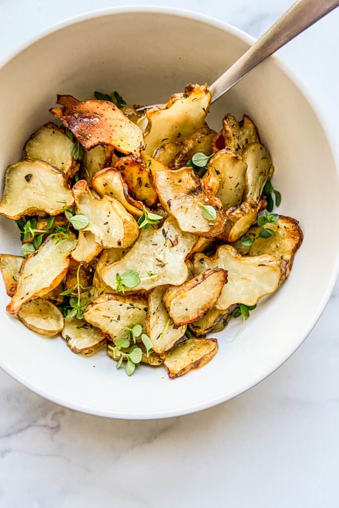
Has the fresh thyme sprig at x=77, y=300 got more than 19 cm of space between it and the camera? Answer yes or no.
yes
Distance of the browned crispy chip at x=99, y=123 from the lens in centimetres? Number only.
42
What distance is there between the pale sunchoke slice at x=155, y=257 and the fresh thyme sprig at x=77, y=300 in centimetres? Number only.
5
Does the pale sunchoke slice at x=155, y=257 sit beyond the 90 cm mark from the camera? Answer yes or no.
no
